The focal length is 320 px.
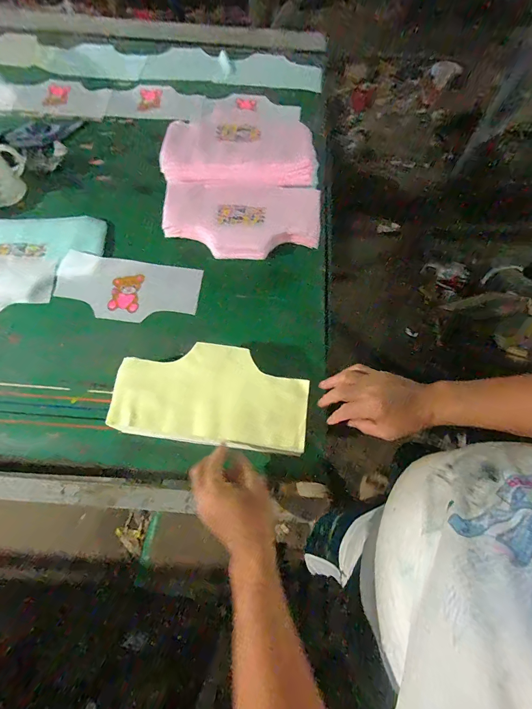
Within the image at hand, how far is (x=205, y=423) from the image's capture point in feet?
1.585

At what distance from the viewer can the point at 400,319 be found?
1.015m

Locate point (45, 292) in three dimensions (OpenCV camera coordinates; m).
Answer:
(-0.443, -0.124, 0.633)

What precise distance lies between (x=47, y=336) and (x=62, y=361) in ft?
0.213

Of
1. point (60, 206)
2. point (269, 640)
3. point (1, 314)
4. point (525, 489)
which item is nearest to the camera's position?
point (525, 489)

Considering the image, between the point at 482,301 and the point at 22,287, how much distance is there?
1.096m

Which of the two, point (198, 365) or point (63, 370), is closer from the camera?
point (198, 365)

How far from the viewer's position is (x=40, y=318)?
61.6cm

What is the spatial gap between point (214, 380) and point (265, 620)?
31.2cm

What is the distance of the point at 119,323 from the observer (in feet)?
2.022

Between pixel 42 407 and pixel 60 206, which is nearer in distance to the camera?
pixel 42 407

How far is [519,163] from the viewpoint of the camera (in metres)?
0.797

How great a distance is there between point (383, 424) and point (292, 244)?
16.60 inches

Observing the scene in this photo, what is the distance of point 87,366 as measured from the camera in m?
0.582

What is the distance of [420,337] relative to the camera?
3.249ft

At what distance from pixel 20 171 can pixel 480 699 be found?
1.066 metres

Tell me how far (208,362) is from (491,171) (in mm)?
885

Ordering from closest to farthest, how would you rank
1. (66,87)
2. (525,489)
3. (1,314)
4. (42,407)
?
(525,489)
(42,407)
(1,314)
(66,87)

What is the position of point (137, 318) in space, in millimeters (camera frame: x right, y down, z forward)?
(-254, -72, 623)

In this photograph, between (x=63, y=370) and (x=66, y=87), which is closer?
(x=63, y=370)

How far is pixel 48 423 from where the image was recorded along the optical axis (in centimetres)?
54.3

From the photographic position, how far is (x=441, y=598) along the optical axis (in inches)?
9.33

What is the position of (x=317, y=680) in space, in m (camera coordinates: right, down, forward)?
(0.055, 0.349, 0.337)
